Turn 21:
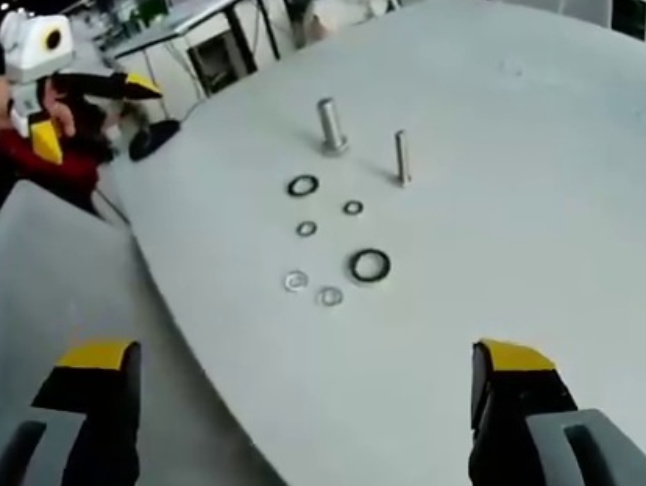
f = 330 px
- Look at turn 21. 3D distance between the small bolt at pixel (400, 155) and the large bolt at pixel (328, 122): 9.5 centimeters
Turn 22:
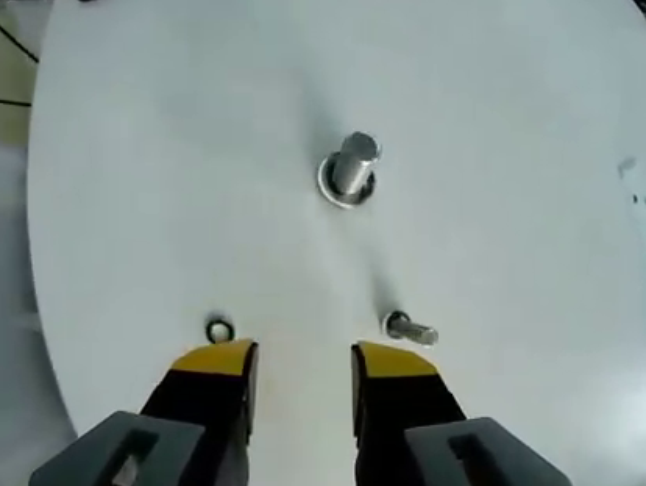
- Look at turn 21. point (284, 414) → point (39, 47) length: 39.8 centimeters
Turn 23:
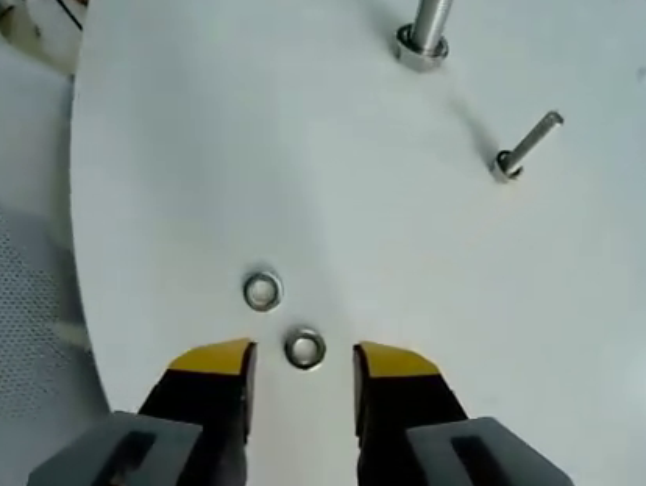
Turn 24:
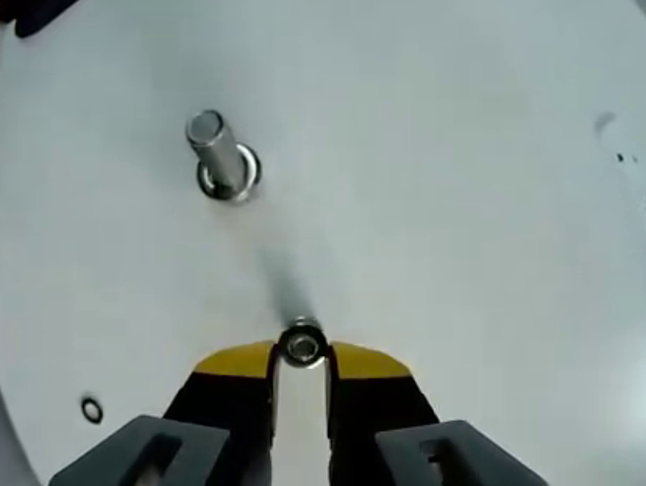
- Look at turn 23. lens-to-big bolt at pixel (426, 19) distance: 15.4 centimeters
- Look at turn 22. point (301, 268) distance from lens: 21.0 centimeters
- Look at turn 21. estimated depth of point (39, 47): 19.3 centimeters
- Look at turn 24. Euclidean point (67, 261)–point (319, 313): 16.9 centimeters
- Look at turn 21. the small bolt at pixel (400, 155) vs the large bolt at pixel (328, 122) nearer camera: The small bolt
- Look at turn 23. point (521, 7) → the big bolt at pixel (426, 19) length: 18.7 centimeters
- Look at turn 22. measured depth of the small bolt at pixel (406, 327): 18.2 centimeters
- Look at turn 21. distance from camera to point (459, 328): 21.8 centimeters
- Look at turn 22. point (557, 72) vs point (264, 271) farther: Point (557, 72)
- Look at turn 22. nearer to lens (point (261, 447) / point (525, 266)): Point (261, 447)
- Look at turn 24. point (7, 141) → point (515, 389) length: 45.3 centimeters
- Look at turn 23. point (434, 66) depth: 18.8 centimeters
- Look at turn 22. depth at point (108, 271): 19.6 centimeters
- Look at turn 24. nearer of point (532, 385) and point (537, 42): Point (532, 385)
